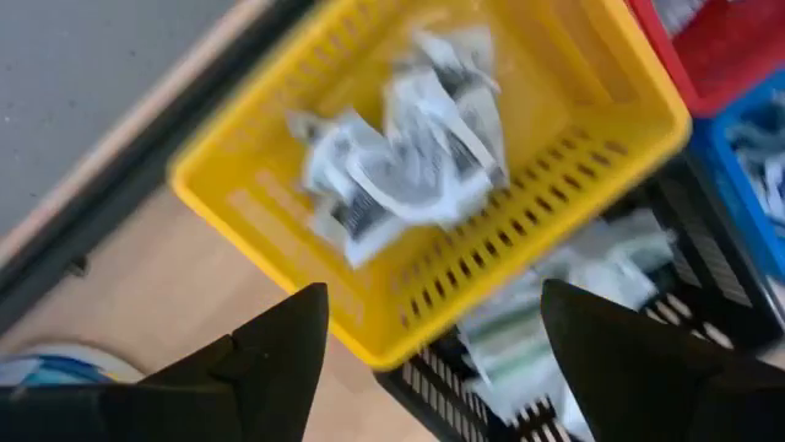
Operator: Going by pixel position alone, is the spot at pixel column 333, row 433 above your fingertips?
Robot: No
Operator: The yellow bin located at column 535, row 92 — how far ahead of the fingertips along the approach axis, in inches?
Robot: 3.7 in
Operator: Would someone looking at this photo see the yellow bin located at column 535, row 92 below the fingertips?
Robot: No
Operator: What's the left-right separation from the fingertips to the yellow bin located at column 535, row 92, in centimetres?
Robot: Right by 5.3 cm
